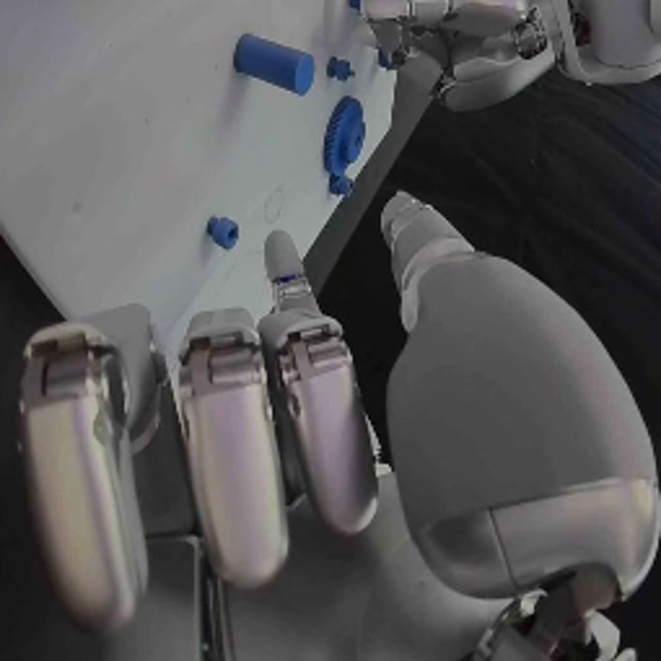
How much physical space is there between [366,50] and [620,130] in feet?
5.667

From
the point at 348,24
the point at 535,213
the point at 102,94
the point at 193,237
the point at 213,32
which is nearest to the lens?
the point at 102,94

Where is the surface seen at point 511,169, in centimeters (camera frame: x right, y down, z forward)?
(59.7, -42.4, 99.3)

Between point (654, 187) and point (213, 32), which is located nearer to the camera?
point (213, 32)

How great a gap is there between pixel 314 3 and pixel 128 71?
0.140 meters

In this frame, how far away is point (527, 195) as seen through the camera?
0.947 m

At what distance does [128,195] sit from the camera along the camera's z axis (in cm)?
12.4

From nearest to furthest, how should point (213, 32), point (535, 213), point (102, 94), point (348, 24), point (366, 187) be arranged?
point (102, 94) < point (213, 32) < point (348, 24) < point (366, 187) < point (535, 213)

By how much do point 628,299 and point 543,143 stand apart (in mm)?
589

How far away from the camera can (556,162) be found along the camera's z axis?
1.026m

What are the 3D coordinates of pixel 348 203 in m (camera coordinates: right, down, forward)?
(0.021, -0.125, 0.417)

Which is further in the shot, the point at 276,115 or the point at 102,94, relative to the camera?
the point at 276,115

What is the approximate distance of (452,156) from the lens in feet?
3.255

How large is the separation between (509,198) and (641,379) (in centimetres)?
58.8

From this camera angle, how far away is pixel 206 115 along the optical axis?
5.68 inches

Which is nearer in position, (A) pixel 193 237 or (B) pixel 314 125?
(A) pixel 193 237

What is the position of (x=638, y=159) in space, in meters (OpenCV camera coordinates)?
(1.399, -0.602, 1.090)

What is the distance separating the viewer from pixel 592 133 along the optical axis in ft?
3.727

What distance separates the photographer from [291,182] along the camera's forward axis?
0.860 feet

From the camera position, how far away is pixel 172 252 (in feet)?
0.526

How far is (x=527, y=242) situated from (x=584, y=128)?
31.43 inches

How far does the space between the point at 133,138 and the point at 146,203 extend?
24 millimetres

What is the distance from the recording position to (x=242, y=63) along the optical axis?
141 millimetres
